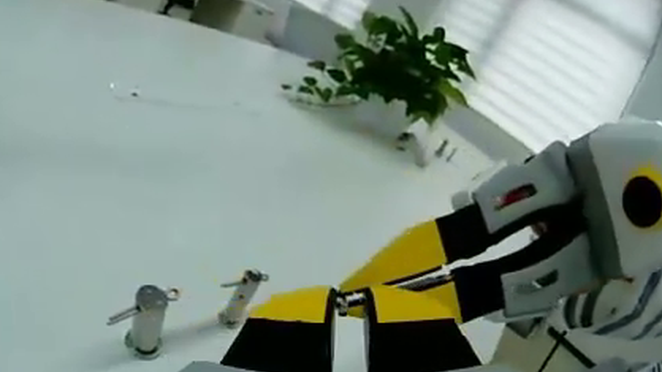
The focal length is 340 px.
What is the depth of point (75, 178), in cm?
24.8
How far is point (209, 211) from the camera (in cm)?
33.4
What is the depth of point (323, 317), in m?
0.086
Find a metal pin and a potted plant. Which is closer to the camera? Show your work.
Metal pin: at (252, 279), depth ≈ 21.1 cm
Potted plant: at (404, 70), depth ≈ 84.0 cm
Depths: 21.1 < 84.0
Closer to the camera: metal pin
